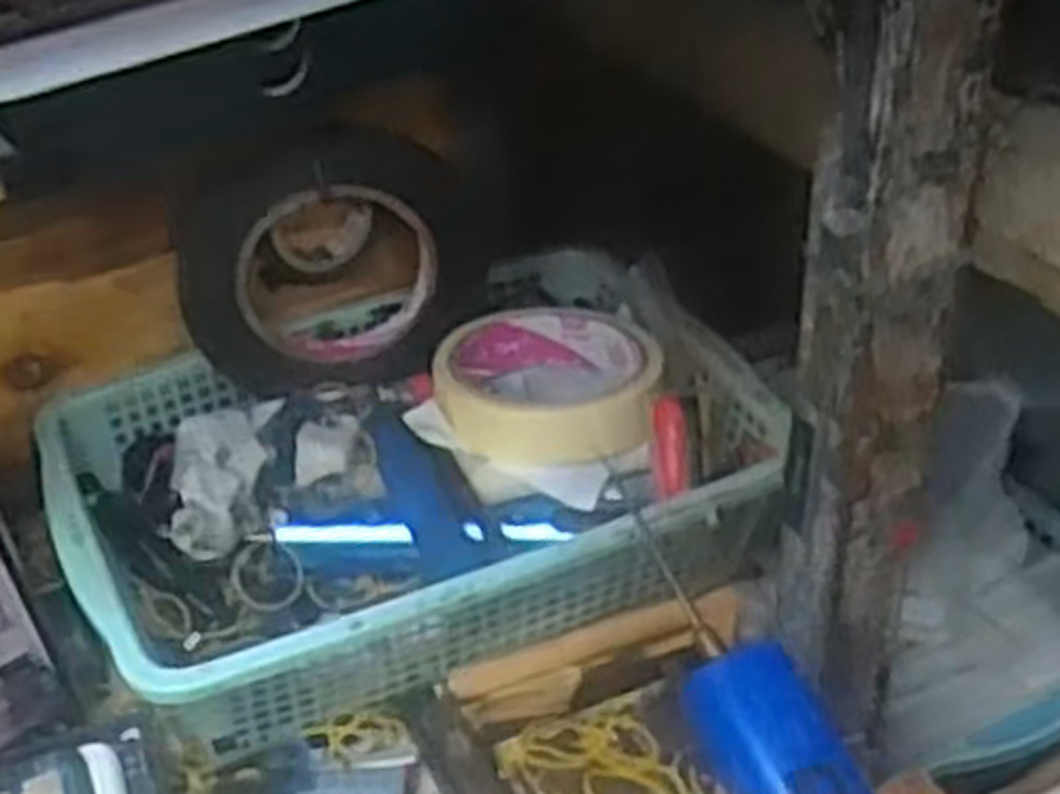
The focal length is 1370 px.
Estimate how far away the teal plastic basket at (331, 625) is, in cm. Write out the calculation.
Edge pixels: (83, 616), (762, 378)
True size ≈ 29.3 cm
Apparent size = sqrt((762 - 83)^2 + (616 - 378)^2) = 720 px
Distance from the camera = focal length * true size / apparent size = 1370 * 29.3 / 720 = 55.8 cm
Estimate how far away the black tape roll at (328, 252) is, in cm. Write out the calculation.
Edge pixels: (175, 259), (489, 259)
True size ≈ 13.1 cm
Apparent size = 489 - 175 = 314 px
Distance from the camera = focal length * true size / apparent size = 1370 * 13.1 / 314 = 57.2 cm
